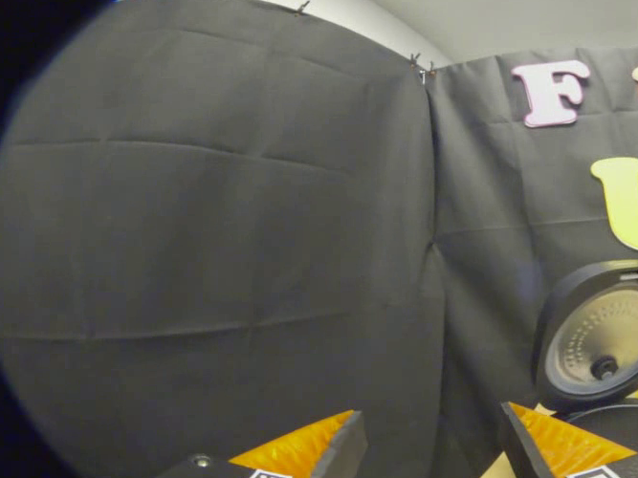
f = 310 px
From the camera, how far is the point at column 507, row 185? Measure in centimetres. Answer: 82 cm, roughly.
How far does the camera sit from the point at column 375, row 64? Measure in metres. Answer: Close to 1.01 m.
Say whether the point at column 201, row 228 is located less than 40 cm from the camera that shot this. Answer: No
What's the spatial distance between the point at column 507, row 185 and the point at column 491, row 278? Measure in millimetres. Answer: Somewhere around 351 mm.
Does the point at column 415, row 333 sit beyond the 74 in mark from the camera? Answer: No
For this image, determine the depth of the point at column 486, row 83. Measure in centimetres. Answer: Depth: 95 cm.
